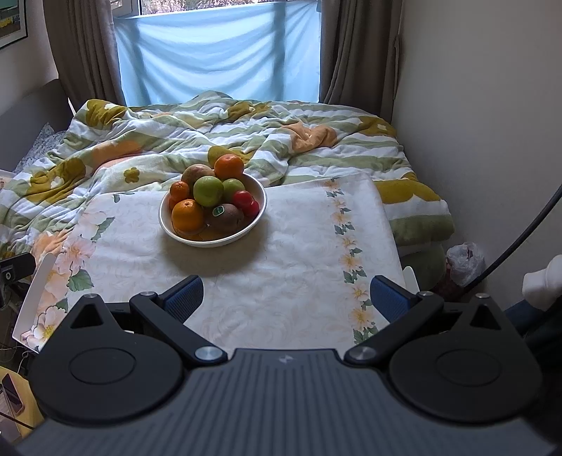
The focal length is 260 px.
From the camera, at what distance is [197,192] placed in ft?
1.334

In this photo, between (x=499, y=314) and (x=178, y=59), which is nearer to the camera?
(x=499, y=314)

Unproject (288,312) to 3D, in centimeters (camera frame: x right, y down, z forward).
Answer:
(0.6, 13.2, 34.0)

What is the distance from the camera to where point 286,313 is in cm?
34.0

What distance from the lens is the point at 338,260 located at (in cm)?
40.4

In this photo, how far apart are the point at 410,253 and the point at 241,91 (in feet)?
4.488

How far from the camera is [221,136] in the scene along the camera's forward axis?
3.503 ft

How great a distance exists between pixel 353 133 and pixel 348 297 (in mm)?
880

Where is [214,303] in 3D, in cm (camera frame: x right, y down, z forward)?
(-9.9, 12.5, 34.6)

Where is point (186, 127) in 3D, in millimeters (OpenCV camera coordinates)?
(-413, -372, 1012)

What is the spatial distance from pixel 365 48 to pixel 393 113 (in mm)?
400

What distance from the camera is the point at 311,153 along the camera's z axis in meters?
0.973

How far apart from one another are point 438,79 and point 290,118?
2.208 ft

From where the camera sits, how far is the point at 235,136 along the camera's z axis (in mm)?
1060

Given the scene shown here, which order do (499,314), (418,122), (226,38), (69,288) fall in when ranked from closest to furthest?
(499,314), (69,288), (418,122), (226,38)

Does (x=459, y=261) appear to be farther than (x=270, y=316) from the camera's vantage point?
Yes

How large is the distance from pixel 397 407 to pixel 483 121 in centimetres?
93.2

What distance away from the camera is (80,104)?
1.211 m

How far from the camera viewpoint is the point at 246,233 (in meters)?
0.404

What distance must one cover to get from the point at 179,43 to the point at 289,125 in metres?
0.959

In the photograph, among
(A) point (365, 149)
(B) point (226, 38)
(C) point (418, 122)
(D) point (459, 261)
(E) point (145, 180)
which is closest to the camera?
(D) point (459, 261)

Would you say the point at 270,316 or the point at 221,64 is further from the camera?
the point at 221,64

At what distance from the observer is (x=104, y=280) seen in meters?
0.355
